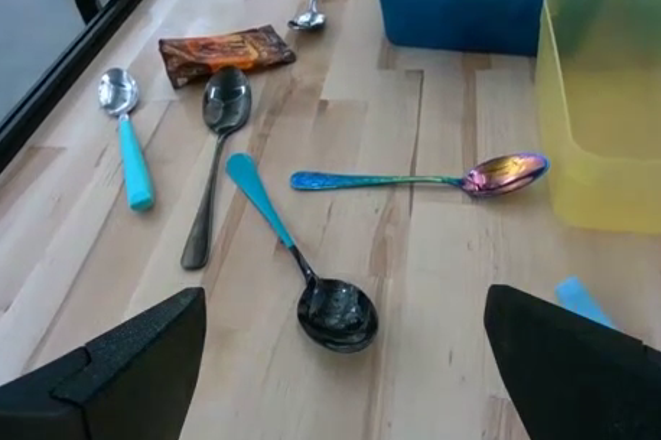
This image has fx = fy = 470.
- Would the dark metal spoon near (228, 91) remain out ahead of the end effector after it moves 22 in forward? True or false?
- False.
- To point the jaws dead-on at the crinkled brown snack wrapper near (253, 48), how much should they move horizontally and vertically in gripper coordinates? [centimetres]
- It's 6.2 cm left and 6.1 cm up in the gripper's frame.
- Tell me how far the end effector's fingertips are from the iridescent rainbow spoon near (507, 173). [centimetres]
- 24.1 cm in a straight line.
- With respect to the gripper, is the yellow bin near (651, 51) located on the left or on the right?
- I'd say right.
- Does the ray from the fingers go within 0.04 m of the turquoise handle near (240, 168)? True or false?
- False.
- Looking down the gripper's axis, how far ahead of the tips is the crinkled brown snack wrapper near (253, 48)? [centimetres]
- 39.8 cm more.
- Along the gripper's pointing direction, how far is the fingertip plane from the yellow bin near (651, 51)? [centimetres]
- It's 29.9 cm.
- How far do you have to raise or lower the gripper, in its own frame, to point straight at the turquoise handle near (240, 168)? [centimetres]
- In the gripper's own frame, the vertical correction needed to align with the turquoise handle near (240, 168) is 2.9 cm down.
